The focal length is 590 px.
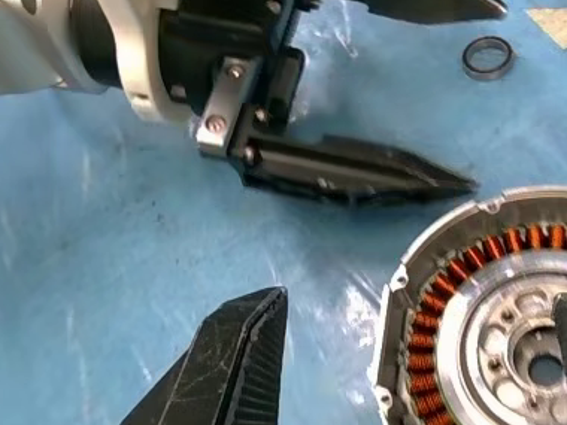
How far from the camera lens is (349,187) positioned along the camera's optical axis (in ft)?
0.589

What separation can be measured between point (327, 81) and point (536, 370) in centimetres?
15.0

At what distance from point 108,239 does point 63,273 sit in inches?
0.95

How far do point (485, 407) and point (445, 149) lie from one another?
104 millimetres

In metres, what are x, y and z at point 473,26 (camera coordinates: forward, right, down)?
(0.243, 0.079, -0.078)

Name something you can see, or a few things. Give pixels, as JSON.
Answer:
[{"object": "motor housing", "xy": [552, 358]}]

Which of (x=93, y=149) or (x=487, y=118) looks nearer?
(x=487, y=118)

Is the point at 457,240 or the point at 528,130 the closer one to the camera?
the point at 457,240

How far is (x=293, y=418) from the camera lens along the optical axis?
196 millimetres

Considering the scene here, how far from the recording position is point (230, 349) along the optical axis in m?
0.076

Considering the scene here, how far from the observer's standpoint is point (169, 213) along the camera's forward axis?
0.833 ft

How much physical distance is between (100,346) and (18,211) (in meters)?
0.090

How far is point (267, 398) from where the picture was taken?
0.273 ft

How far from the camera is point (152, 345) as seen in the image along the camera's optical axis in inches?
9.00

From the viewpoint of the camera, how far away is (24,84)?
21.6 centimetres

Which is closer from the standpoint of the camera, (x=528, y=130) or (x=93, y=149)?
(x=528, y=130)

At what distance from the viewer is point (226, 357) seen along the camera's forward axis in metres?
0.075

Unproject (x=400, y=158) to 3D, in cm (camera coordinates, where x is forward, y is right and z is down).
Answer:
(18.0, 3.6, -1.6)
